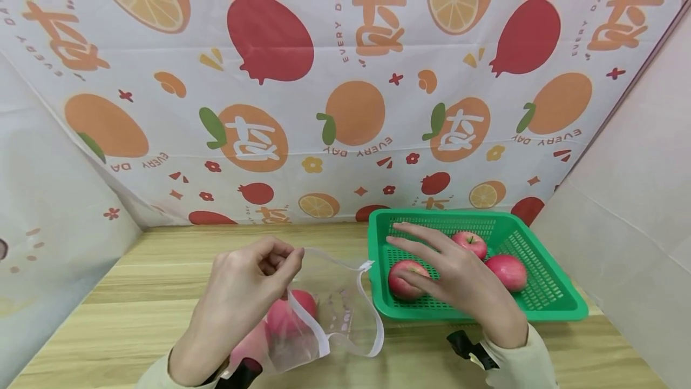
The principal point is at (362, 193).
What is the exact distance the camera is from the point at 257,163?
0.511m

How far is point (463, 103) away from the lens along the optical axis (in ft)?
1.606

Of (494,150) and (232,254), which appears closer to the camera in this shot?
(232,254)

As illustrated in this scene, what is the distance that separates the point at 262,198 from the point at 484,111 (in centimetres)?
51.7

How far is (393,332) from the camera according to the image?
1.486 feet

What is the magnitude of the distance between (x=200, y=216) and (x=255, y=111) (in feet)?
1.161

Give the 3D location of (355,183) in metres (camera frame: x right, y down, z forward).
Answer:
(-0.015, -0.026, 0.581)

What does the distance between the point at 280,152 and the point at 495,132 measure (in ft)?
1.496

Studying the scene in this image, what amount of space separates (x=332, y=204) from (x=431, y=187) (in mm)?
250

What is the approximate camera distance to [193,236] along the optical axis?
24.67 inches

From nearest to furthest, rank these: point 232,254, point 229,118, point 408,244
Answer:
point 232,254 < point 408,244 < point 229,118

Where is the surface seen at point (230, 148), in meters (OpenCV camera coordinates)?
(-0.248, -0.094, 0.480)

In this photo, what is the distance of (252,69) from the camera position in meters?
0.387

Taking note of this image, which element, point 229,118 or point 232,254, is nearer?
point 232,254

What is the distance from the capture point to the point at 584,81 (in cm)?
48.8

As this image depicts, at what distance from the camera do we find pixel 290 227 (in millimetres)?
659

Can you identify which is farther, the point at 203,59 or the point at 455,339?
the point at 203,59

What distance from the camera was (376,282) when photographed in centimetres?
42.2

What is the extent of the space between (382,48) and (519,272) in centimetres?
51.1

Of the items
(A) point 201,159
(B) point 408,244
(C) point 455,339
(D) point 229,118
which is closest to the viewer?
(B) point 408,244

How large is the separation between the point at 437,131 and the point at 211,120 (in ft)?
1.379

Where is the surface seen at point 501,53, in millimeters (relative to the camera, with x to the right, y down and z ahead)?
(238, -266, 433)

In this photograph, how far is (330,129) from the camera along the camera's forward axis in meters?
0.473
